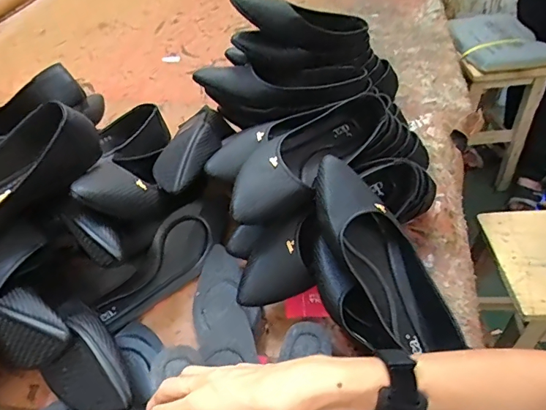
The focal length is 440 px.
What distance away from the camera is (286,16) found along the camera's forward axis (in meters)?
0.589

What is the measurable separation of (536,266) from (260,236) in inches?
22.66

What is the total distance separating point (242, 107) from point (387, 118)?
0.688 feet

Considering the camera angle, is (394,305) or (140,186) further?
(140,186)

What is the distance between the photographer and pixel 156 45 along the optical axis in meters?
1.077

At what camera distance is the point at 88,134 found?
1.669 feet

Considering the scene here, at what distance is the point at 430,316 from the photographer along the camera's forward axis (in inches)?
17.58

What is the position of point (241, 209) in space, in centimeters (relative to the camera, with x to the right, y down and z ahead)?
(-3.4, 0.4, 46.9)

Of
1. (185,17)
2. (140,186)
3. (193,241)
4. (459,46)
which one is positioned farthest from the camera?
(459,46)

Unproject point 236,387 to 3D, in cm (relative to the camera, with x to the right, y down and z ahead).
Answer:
(-2.7, 13.7, 33.2)

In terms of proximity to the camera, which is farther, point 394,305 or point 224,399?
point 394,305

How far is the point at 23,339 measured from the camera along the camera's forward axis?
43.0 centimetres

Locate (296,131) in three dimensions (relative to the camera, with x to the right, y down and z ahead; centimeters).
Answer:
(3.0, -9.3, 56.1)

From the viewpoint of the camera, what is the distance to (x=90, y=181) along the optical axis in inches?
19.51

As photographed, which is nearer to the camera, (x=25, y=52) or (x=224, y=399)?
(x=224, y=399)

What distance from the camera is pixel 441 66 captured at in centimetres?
89.9

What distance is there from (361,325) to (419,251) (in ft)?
0.552

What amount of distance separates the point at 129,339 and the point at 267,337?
0.158m

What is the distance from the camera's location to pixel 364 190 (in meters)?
0.491

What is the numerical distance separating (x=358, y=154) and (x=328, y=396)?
34.3 cm

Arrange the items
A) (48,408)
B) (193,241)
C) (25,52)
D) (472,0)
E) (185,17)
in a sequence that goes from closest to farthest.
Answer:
(48,408) → (193,241) → (25,52) → (185,17) → (472,0)

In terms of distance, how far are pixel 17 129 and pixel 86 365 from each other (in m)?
0.277

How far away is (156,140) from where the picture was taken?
0.671 metres
